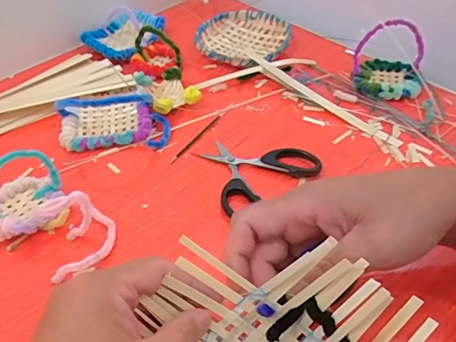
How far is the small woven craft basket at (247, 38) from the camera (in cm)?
51.9
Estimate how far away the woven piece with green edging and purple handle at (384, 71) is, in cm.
43.4
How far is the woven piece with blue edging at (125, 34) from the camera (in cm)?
54.2
